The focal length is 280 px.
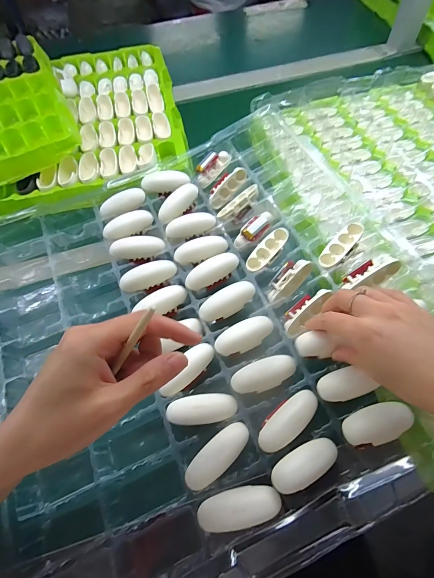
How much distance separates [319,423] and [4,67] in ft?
2.600

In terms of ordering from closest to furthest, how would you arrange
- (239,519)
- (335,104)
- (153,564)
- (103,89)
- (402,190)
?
(239,519) → (153,564) → (402,190) → (335,104) → (103,89)

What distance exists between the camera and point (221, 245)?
0.358 m

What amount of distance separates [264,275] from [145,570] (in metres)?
0.303

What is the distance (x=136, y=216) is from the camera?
1.286ft

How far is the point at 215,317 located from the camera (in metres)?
0.316

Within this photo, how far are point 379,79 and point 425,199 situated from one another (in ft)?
0.885

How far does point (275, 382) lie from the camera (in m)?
0.273

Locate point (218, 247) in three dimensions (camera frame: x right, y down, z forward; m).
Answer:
(0.004, -0.050, 0.358)

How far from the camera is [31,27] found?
1.880m

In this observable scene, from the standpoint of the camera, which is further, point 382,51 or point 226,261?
point 382,51

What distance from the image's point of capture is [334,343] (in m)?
0.255

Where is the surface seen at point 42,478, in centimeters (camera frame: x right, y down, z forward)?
(-17.2, 18.9, 27.9)

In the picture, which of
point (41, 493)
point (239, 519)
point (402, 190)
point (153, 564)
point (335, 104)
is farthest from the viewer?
point (335, 104)

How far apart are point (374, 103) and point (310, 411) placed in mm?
545

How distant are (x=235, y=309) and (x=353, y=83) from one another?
0.473 m

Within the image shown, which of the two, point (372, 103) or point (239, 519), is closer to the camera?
point (239, 519)

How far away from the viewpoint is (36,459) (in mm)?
147

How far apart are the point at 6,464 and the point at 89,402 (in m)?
0.051

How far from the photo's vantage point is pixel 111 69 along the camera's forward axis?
643 mm

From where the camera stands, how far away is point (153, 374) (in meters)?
0.164

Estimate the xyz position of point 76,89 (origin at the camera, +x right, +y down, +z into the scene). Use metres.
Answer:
(-0.261, -0.372, 0.578)

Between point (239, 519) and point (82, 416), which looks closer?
point (82, 416)
